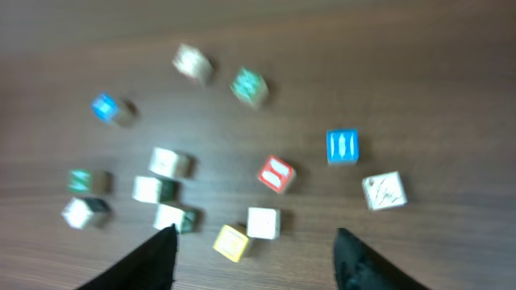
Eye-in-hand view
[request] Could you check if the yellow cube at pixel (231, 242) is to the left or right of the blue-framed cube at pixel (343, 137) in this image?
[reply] left
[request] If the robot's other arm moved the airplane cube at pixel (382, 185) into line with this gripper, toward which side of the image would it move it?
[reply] left
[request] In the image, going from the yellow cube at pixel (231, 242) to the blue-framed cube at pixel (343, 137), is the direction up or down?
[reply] up
